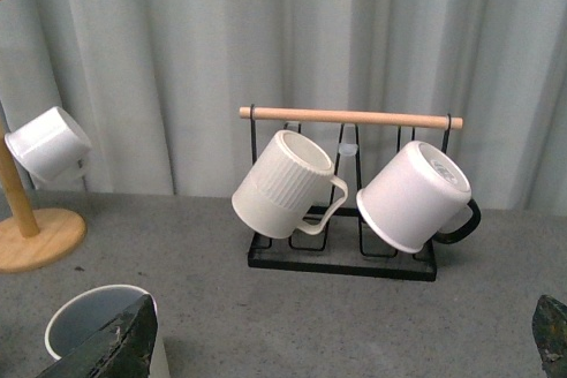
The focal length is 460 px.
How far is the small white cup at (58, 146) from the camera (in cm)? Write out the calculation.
Physical span ≈ 7.6 cm
Endpoints: (24, 166), (83, 132)
Span in pixels = √((83 - 24)² + (166 - 132)²) = 68 px
Depth = focal length × physical span / span in pixels = 460 × 7.6 / 68 = 51.4 cm
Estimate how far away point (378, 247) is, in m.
0.59
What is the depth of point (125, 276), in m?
0.55
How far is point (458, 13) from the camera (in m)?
0.56
